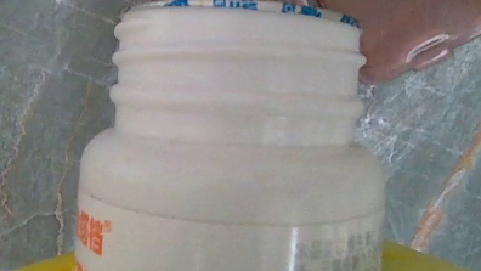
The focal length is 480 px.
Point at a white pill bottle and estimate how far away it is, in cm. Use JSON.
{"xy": [230, 226], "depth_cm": 5.4}
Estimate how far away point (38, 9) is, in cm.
11.1
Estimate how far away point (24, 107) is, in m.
0.12
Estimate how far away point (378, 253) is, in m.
0.07
